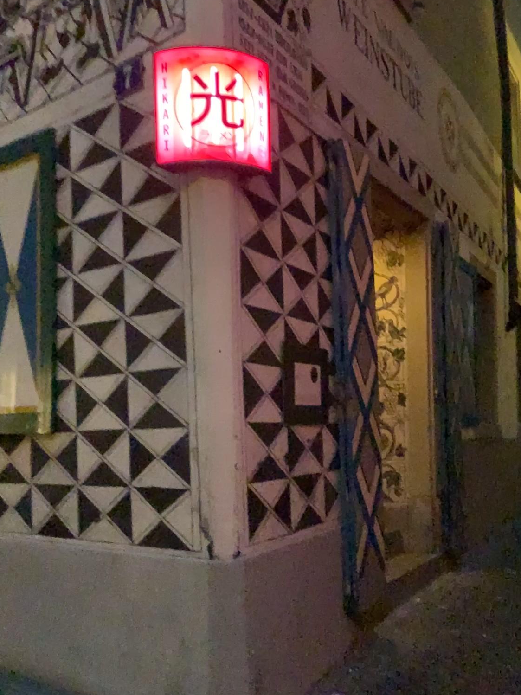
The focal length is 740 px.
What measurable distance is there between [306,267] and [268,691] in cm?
204

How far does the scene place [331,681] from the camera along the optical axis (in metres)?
3.55

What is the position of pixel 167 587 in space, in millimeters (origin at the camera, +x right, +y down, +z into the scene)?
(-406, 1055, 3238)

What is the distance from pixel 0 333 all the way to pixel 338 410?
6.23ft

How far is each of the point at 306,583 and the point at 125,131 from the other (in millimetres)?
2381

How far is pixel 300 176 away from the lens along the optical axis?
3876 millimetres

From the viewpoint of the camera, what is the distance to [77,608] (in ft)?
12.0

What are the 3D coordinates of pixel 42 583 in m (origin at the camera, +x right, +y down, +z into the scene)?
(-1.13, 1.23, 3.86)

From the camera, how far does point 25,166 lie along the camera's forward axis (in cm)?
414

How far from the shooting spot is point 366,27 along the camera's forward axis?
498 centimetres

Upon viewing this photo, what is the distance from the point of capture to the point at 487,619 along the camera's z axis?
437 cm

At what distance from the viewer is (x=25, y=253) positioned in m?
4.09

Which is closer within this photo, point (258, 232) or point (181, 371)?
point (181, 371)

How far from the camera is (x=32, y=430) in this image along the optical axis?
13.1 ft

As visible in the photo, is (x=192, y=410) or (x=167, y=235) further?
(x=167, y=235)

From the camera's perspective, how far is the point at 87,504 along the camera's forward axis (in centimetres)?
367

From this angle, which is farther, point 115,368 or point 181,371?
point 115,368

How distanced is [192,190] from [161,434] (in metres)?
1.11

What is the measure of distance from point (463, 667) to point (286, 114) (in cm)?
295

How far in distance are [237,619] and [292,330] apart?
54.8 inches

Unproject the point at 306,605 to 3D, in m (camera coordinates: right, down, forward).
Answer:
(0.23, 1.26, 3.59)
